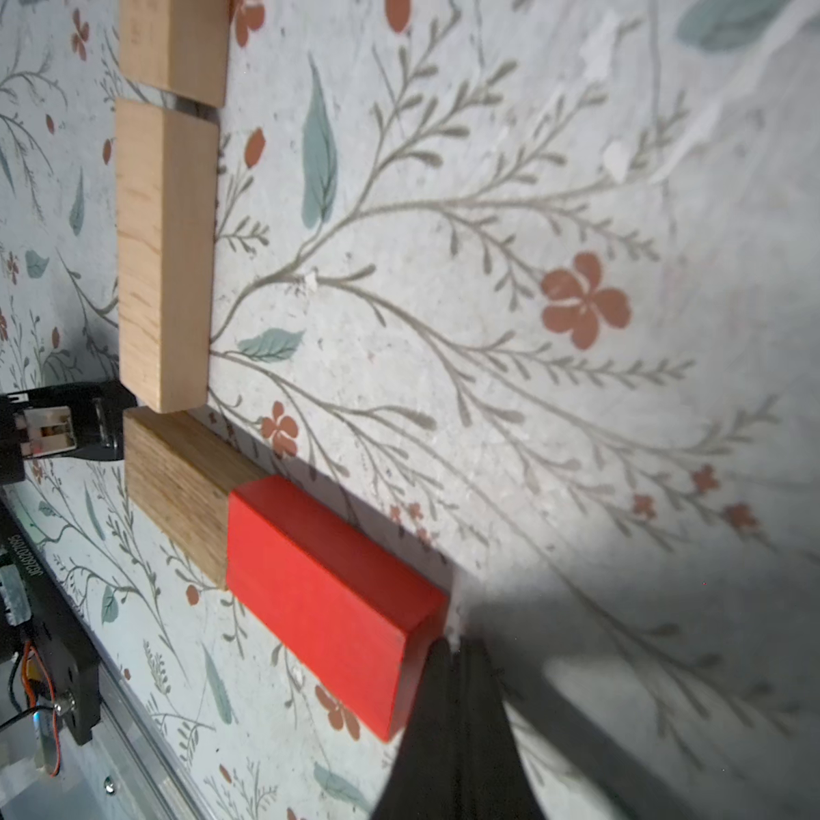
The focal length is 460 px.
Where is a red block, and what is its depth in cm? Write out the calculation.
Location: (352, 610)
Opposite edges: (287, 646), (372, 541)
Span in the image = √((372 − 287)² + (646 − 541)²) = 135 px
Physical span ≈ 3.0 cm
Depth = focal length × physical span ÷ span in the image = 460 × 3.0 ÷ 135 = 10.2 cm
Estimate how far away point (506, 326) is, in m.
0.085
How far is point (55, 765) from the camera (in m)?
0.279
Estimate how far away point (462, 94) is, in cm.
8.2
